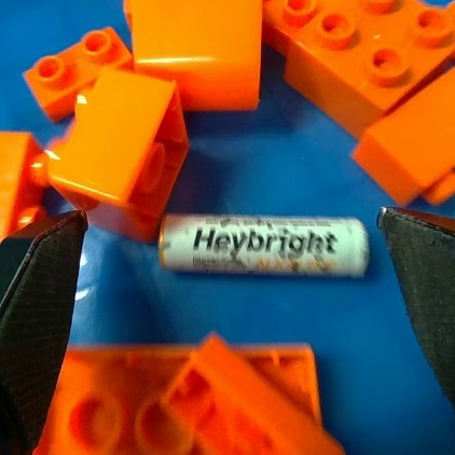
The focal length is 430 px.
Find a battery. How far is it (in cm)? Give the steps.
Location: (264, 246)
Endpoints: (158, 242), (369, 248)
Span in the image = sqrt((369 - 158)^2 + (248 - 242)^2) = 211 px
True span: about 5.0 cm
Depth = focal length * true span / span in the image = 430 * 5.0 / 211 = 10.2 cm
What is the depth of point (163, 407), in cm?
8.4
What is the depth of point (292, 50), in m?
0.12
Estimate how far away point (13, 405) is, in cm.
6.3
